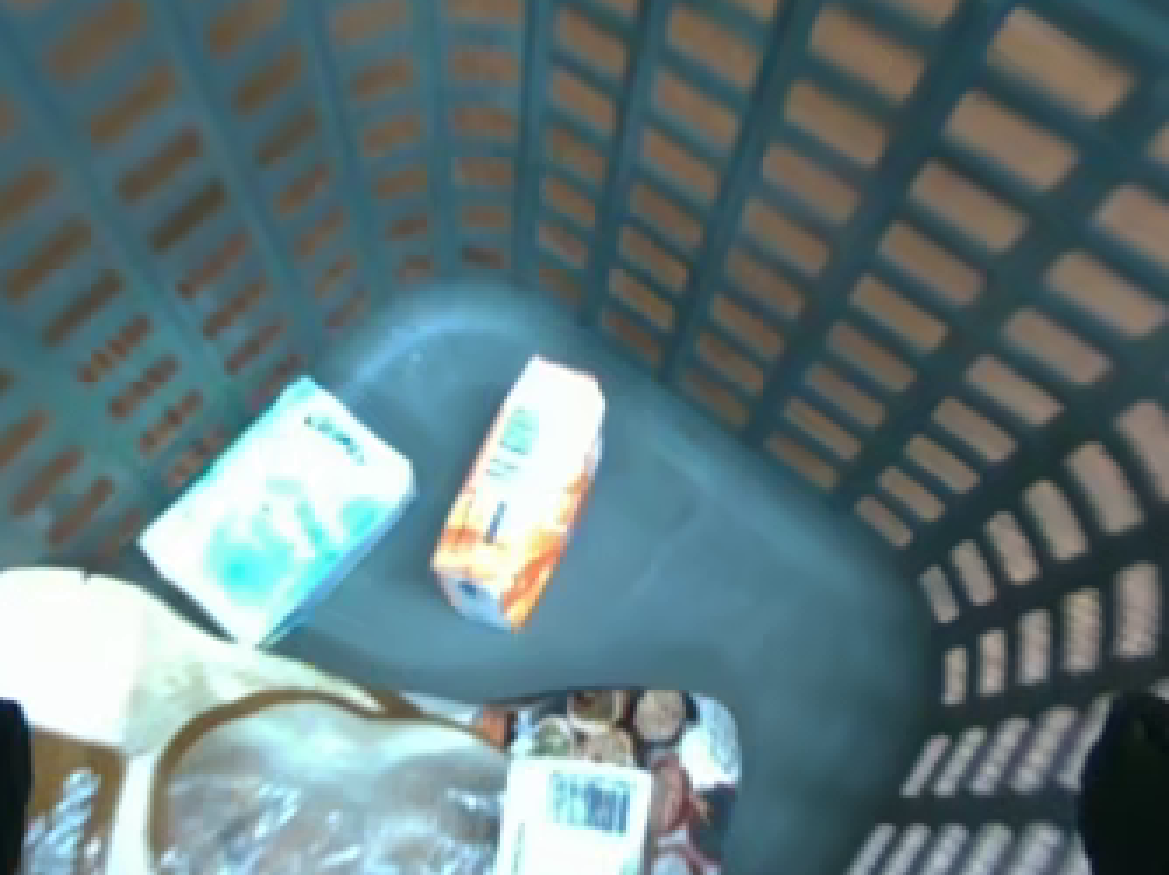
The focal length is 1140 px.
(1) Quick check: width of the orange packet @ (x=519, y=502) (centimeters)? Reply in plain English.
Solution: The real width of the orange packet @ (x=519, y=502) is roughly 3.4 centimeters.
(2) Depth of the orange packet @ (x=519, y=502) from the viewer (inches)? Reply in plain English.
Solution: The camera is separated from the orange packet @ (x=519, y=502) by 13.2 inches.
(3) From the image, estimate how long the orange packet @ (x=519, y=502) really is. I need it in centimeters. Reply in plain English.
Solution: Measured end to end, the orange packet @ (x=519, y=502) is approximately 8.1 centimeters.
